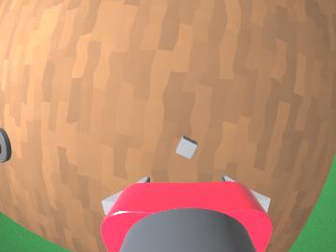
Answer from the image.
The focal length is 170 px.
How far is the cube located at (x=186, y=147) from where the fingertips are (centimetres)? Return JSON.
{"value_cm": 9.1}
